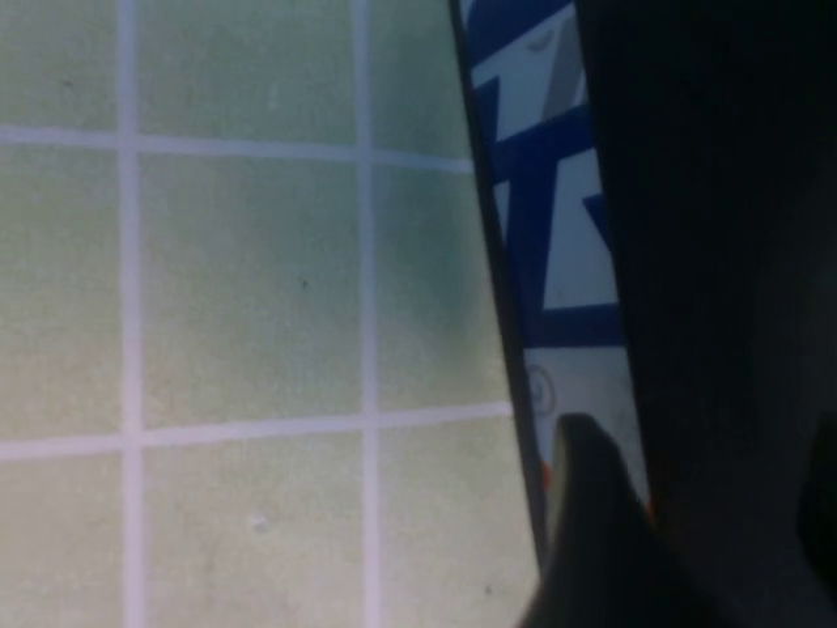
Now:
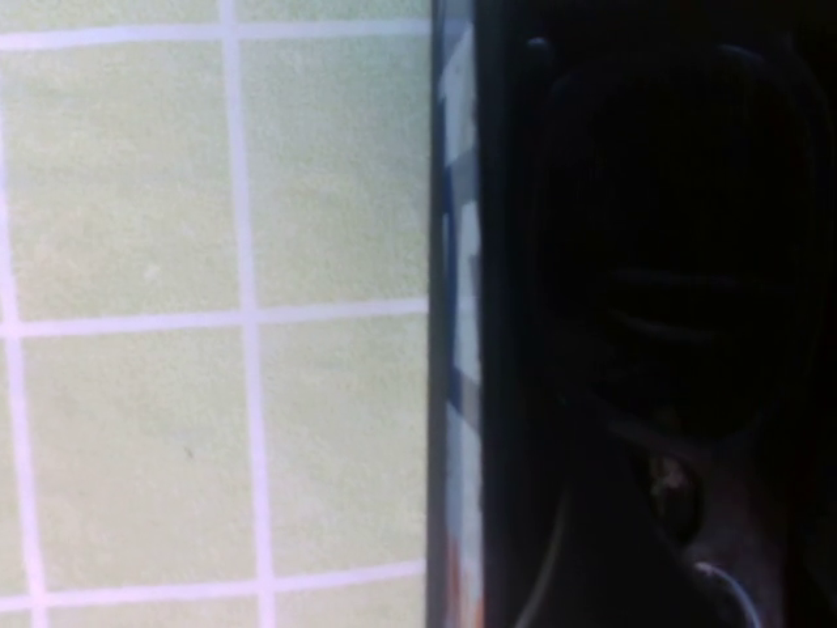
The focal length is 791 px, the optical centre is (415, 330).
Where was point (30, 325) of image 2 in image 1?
[148, 139]
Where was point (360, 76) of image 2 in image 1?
out of view
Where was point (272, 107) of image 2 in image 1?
out of view
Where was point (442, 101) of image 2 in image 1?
out of view
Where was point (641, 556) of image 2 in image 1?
on the gripper
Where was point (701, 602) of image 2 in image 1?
on the gripper
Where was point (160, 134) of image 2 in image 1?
out of view
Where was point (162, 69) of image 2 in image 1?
out of view
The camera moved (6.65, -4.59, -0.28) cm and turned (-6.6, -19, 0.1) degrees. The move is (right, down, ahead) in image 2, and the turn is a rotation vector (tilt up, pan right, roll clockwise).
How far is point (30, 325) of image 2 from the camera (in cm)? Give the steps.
In image 1: (148, 139)
Lens distortion: small
With the camera's turn undone = (148, 139) rotated by (6.6, 19, -0.1) degrees = (415, 52)
Disparity in x = 415 - 30 = 385 px
Pixels from centre = 415 - 415 = 0 px
Depth = (focal length * move right - pixels from centre * move ahead) / disparity = (791 * 6.65 - 0 * (-0.28)) / 385 = (5260.15 - 0) / 385 = 5260.15 / 385 = 13.7 cm
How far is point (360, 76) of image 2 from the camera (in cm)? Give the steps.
In image 1: out of view, so can't triangulate
Depth ≈ 14.0 cm
